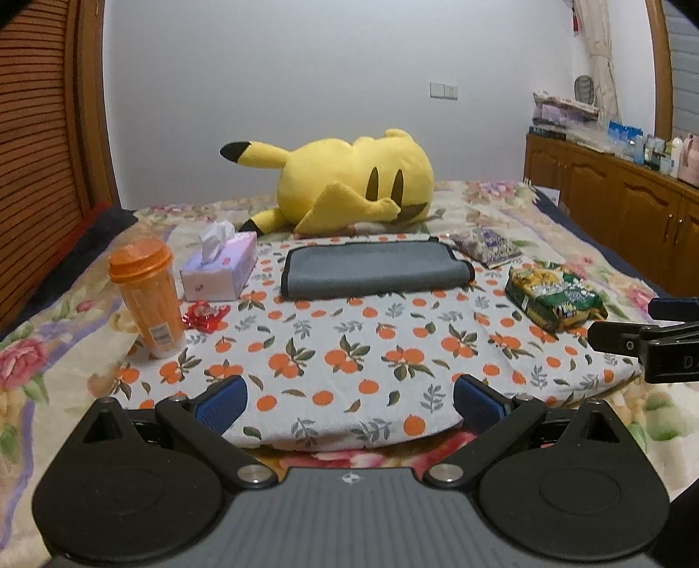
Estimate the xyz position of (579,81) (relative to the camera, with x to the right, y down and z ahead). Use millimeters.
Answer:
(1510, -1469, 1378)

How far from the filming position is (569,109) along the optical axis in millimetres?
1320

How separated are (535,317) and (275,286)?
0.398 meters

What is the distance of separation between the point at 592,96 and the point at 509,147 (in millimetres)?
741

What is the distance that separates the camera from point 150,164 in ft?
4.937

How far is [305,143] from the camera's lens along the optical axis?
5.272 feet

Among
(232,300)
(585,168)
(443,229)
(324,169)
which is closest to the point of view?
(232,300)

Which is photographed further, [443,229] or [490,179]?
[490,179]

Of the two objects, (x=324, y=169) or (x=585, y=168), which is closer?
(x=324, y=169)

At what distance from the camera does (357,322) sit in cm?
42.4

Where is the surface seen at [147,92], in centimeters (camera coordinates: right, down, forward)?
(-116.4, -118.6, 127.3)

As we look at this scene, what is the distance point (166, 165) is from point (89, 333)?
1.549m

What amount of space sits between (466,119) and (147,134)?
6.131ft

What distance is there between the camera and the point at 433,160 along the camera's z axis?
173.6cm

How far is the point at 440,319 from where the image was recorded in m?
0.427

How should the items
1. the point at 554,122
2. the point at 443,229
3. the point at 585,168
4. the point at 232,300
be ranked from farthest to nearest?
1. the point at 554,122
2. the point at 585,168
3. the point at 443,229
4. the point at 232,300

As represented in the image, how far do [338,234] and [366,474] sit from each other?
0.697 m

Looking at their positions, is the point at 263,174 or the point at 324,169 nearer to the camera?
the point at 324,169

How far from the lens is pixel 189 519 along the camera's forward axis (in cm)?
4.1

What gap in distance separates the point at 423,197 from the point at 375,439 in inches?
24.48

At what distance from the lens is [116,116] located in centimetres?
129.5

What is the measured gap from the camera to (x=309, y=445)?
0.278 metres

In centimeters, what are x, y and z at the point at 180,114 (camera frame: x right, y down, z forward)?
(-95.3, -104.2, 139.4)
